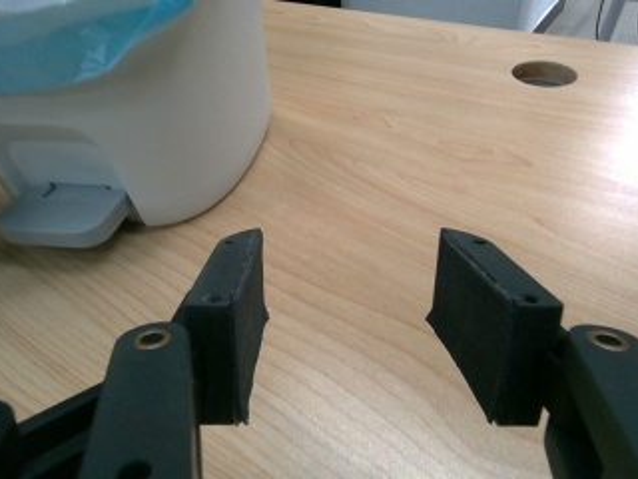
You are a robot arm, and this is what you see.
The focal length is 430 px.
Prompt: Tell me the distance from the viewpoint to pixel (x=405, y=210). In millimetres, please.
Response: around 253 millimetres

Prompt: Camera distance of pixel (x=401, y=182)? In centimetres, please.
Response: around 27.2 centimetres

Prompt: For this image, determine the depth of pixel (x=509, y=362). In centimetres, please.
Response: around 7.4 centimetres

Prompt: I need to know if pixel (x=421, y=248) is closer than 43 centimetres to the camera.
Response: yes

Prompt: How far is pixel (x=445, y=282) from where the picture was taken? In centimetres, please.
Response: around 9.9 centimetres

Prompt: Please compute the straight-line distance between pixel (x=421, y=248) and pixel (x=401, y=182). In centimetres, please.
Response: around 5.8 centimetres

